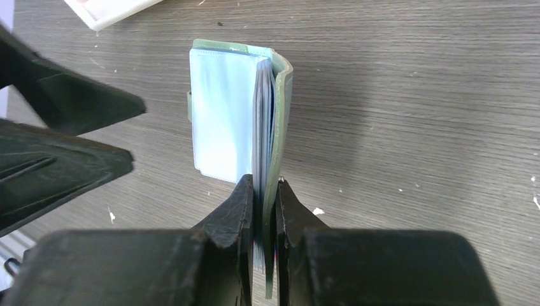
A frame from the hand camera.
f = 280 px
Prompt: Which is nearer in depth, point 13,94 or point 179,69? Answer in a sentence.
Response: Point 179,69 is closest.

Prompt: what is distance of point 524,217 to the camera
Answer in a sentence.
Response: It's 17.3cm away.

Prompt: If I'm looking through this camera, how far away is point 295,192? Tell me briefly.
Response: About 24.3cm.

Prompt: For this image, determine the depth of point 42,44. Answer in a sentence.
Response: It's about 42.9cm away.

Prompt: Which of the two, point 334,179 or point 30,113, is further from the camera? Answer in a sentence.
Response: Point 30,113 lies farther out.

